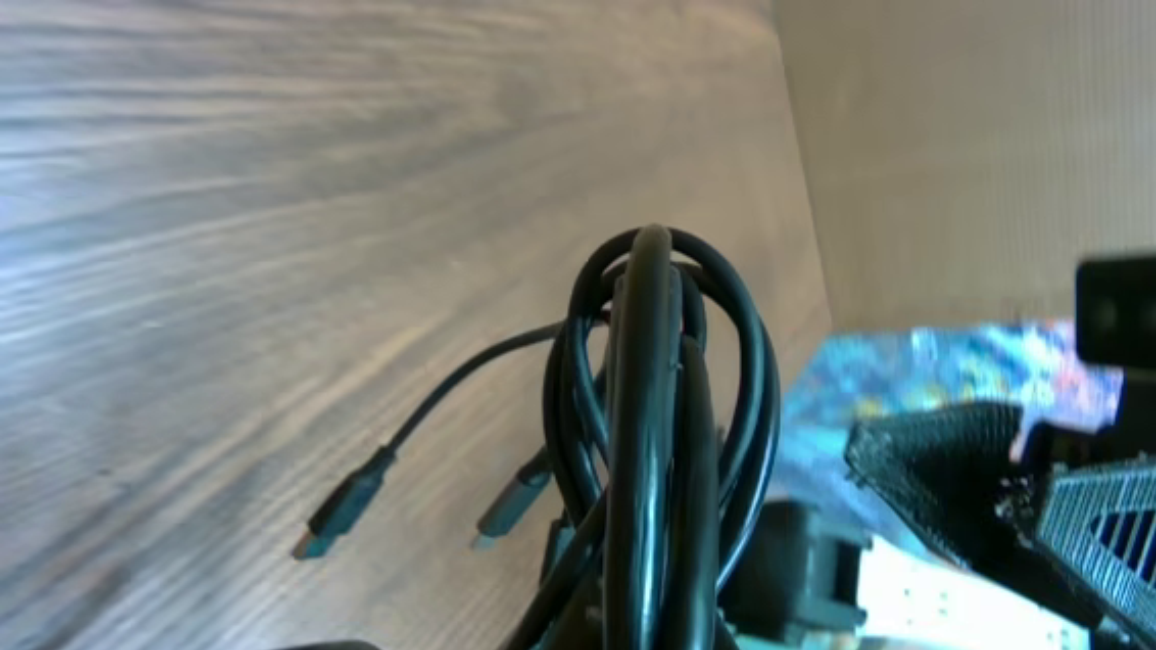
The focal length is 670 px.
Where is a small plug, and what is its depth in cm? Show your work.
Location: (333, 520)
Endpoints: (300, 559), (391, 451)
Span in the image = √((391 - 300)² + (559 - 451)²) = 141 px
Actual span ≈ 6.4 cm
Distance from the camera = focal length · actual span / span in the image = 670 · 6.4 / 141 = 30.4 cm
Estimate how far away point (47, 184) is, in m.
0.232
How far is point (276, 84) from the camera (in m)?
0.301
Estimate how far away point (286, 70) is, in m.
0.305
